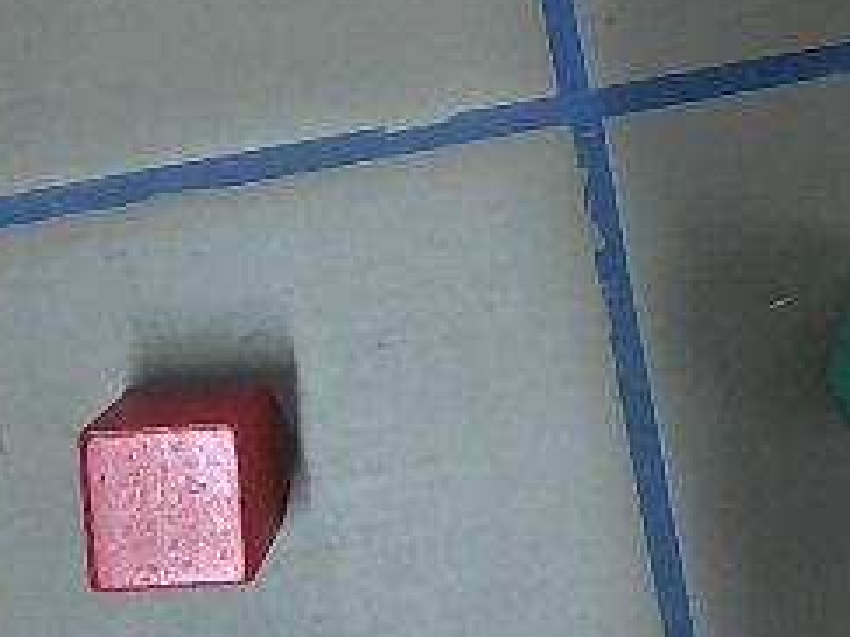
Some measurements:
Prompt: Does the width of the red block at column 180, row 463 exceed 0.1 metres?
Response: no

